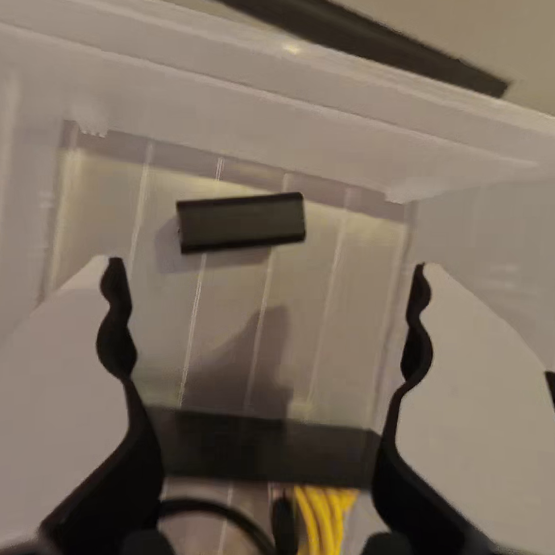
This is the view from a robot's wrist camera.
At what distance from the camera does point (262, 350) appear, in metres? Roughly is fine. Point (262, 350) sits about 0.24 metres away.
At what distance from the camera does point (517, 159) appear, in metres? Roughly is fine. Point (517, 159) sits about 0.18 metres away.
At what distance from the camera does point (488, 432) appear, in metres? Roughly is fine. Point (488, 432) sits about 0.07 metres away.
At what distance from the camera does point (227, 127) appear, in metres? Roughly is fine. Point (227, 127) sits about 0.19 metres away.
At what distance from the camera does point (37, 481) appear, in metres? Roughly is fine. Point (37, 481) sits about 0.06 metres away.
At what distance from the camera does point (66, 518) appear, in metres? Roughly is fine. Point (66, 518) sits about 0.06 metres away.
